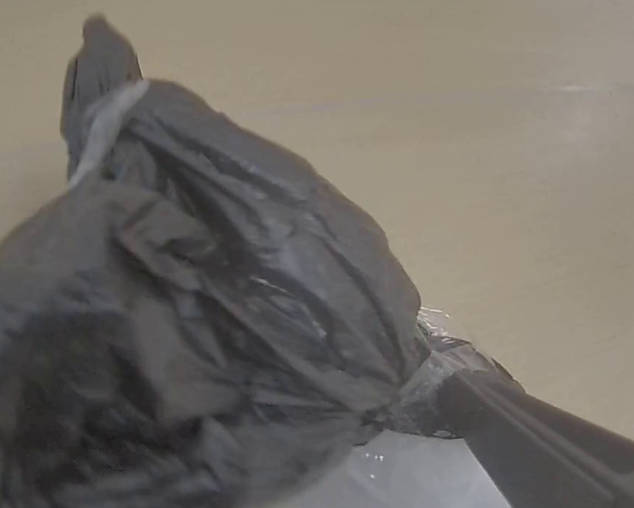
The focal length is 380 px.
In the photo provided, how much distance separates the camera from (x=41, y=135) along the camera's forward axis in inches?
6.49

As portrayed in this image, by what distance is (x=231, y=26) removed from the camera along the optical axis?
0.209 m

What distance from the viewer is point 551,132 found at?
224 millimetres

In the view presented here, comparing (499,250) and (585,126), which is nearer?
(499,250)

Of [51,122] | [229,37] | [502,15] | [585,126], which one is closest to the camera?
[51,122]

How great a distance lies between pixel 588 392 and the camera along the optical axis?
0.172 m

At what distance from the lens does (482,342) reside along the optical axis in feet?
0.557

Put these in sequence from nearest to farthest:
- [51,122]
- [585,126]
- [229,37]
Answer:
[51,122], [229,37], [585,126]

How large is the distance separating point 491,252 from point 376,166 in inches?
2.86

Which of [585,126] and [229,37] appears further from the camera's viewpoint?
[585,126]

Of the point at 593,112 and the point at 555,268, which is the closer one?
the point at 555,268

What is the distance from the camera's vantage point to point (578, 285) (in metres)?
0.190

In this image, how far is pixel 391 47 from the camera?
22.4 cm

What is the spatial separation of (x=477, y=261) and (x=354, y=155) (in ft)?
0.265

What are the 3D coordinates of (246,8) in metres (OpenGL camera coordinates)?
(-0.043, 0.161, -0.217)

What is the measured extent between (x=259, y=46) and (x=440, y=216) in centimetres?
14.3

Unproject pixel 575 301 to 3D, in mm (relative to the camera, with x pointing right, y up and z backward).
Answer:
(137, -28, -186)

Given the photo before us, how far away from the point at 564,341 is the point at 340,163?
14.5cm

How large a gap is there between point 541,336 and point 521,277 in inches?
1.20

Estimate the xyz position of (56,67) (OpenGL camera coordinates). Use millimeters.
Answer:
(-157, 110, -180)

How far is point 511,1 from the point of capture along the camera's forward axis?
27.3 centimetres

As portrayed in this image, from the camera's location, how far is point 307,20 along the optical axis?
221 mm

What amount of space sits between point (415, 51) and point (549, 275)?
15.7cm
